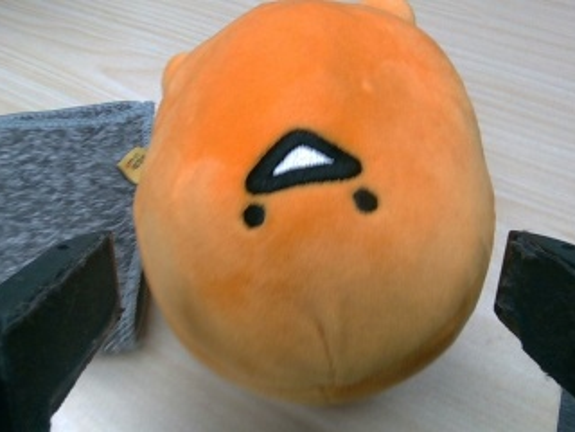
From the lens, the toy @ 315,197 is about 8.6 centimeters away.
The z-distance from the camera to the surface at 340,110 is 9.0 centimeters.
The range from the camera to the surface at 293,360 is 8.9 centimeters.
Seen from the camera, the surface at 486,332 lies at a depth of 17.2 centimeters.
Of the two, the surface at 105,132 and the surface at 256,290, the farther is the surface at 105,132.
Relative to the camera, the surface at 414,245 sits at a depth of 8.7 centimeters.
